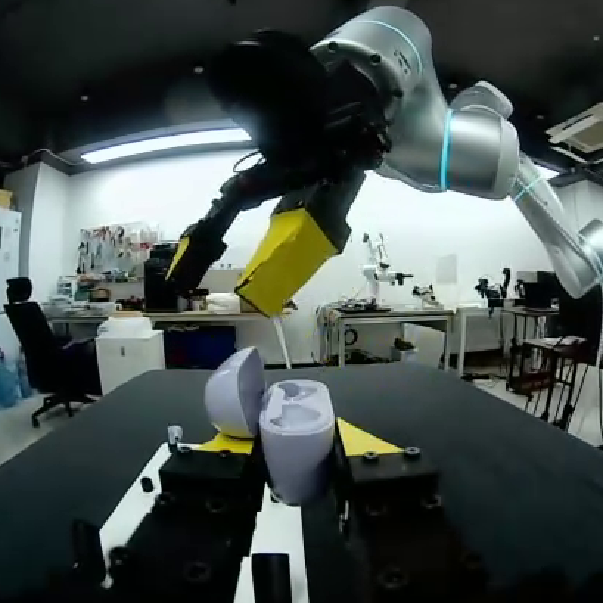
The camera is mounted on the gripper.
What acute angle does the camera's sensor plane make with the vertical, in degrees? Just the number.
3
